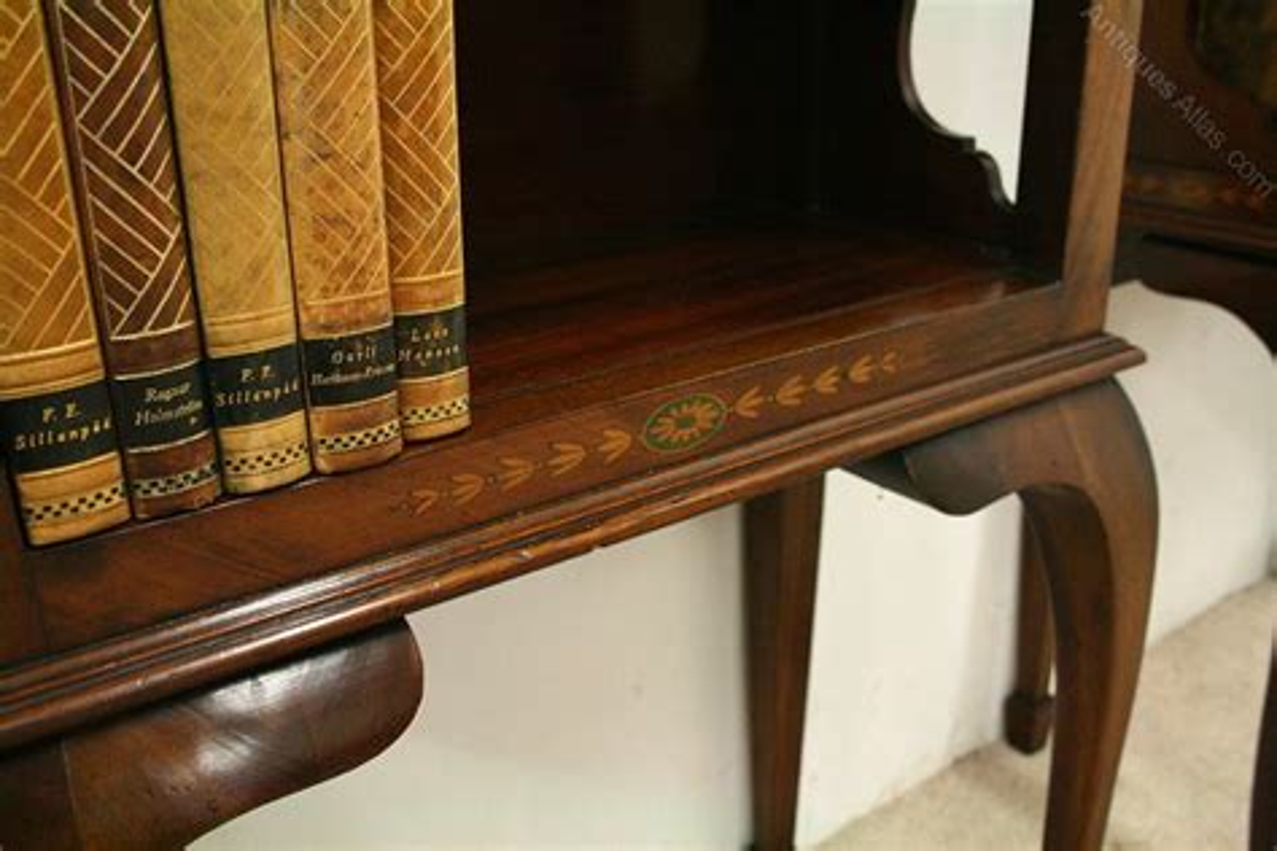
would the book label at pixel x=257, y=386 be more than 70 mm across Answer: no
